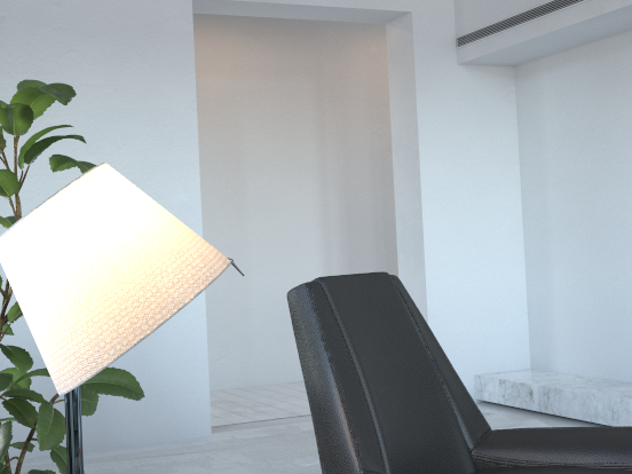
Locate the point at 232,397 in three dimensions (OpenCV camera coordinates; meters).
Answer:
(-0.51, 1.00, 6.30)

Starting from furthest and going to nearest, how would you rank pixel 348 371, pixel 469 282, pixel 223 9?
pixel 469 282 > pixel 223 9 > pixel 348 371

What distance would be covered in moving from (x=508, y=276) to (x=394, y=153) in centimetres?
95

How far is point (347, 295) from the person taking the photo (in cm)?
231

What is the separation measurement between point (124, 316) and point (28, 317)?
0.17 m

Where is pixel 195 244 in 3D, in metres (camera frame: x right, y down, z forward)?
(-0.18, 0.01, 1.48)

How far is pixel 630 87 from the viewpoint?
196 inches

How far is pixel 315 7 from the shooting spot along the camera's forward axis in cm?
536

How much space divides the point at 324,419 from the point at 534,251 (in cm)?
382

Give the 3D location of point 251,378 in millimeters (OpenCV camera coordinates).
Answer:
(-433, 946, 6808)

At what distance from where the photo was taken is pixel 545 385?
201 inches

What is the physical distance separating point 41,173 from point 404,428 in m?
2.95

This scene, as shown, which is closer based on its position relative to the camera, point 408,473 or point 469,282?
point 408,473

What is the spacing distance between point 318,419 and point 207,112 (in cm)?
480

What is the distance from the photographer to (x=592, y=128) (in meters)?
5.25

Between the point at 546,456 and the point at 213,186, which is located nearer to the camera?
the point at 546,456

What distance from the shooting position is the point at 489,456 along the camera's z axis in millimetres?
2381

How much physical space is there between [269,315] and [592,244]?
7.93ft

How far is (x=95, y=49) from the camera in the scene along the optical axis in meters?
4.83

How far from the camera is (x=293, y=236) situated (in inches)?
274

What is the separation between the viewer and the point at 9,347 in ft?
7.66

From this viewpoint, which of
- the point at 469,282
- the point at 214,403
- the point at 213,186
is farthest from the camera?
the point at 213,186

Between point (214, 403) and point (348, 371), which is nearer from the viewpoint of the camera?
point (348, 371)
